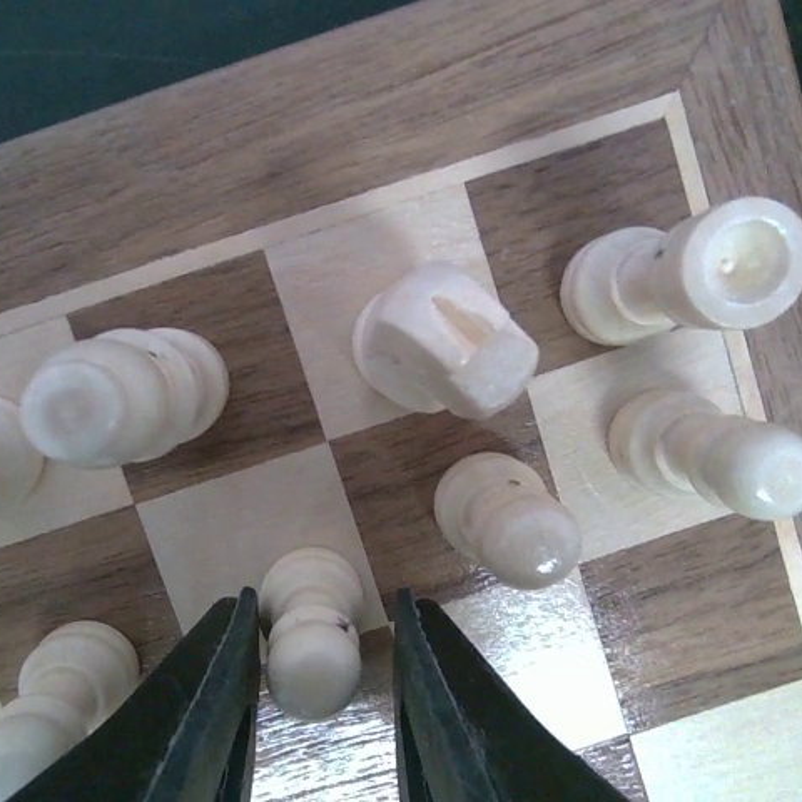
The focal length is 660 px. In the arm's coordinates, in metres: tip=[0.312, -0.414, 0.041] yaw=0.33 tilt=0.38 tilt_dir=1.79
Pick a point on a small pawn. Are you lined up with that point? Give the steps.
Small pawn: at (498, 517)
Where the gripper would land: (329, 631)
Error right in the picture ≈ 0.018 m
Error up in the picture ≈ 0.021 m
Picture right, in the arm's axes = (cos(yaw), sin(yaw)) = (cos(0.33), sin(0.33)) = (0.946, 0.324)
Picture up, in the arm's axes = (-sin(yaw), cos(yaw)) = (-0.324, 0.946)
Move = error right × picture right + error up × picture up = 0.018 × (0.946, 0.324) + 0.021 × (-0.324, 0.946) = (0.010, 0.026) m
Goal = tip + move = (0.312, -0.414) + (0.010, 0.026) = (0.322, -0.388) m
Length of the move = √(0.010² + 0.026²) = 0.028 m
Lined up (within 0.02 m)? 0.028 ≥ 0.02, so no
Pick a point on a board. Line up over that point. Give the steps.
Board: at (674, 660)
Where the gripper would land: (329, 631)
Error right in the picture ≈ 0.055 m
Error up in the picture ≈ -0.007 m
Picture right, in the arm's axes = (cos(yaw), sin(yaw)) = (cos(0.33), sin(0.33)) = (0.946, 0.324)
Picture up, in the arm's axes = (-sin(yaw), cos(yaw)) = (-0.324, 0.946)
Move = error right × picture right + error up × picture up = 0.055 × (0.946, 0.324) + (-0.007) × (-0.324, 0.946) = (0.054, 0.011) m
Goal = tip + move = (0.312, -0.414) + (0.054, 0.011) = (0.366, -0.403) m
Length of the move = √(0.054² + 0.011²) = 0.055 m
Lined up to begin with (within 0.02 m)? 0.055 ≥ 0.02, so no
